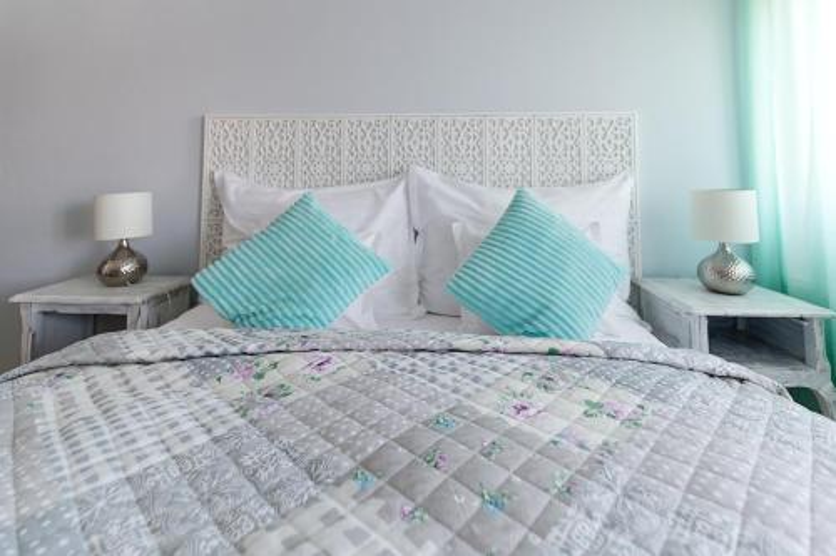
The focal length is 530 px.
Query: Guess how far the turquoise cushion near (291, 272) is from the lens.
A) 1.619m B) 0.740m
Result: A)
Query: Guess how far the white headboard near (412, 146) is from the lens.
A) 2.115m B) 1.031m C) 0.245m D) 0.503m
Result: A)
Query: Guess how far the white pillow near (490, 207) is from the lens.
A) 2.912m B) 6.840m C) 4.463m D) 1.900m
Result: D)
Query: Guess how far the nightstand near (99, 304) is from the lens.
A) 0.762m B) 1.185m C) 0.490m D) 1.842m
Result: D)
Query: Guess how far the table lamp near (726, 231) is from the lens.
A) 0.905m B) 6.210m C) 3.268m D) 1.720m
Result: D)
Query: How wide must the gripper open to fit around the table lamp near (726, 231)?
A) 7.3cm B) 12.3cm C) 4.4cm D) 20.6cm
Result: D)
